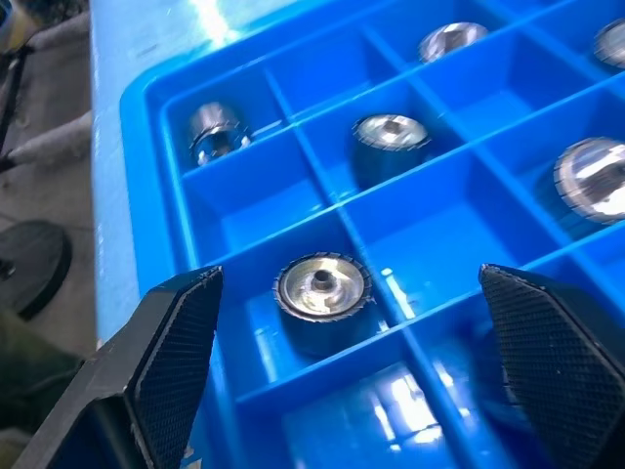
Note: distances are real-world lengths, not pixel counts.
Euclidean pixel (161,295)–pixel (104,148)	21.7 centimeters
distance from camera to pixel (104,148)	25.5 centimeters
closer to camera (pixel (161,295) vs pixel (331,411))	pixel (161,295)
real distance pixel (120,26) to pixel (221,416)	37.3 centimeters
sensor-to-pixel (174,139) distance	17.9 centimeters
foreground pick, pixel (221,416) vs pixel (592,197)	pixel (221,416)
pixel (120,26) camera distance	35.0 centimeters
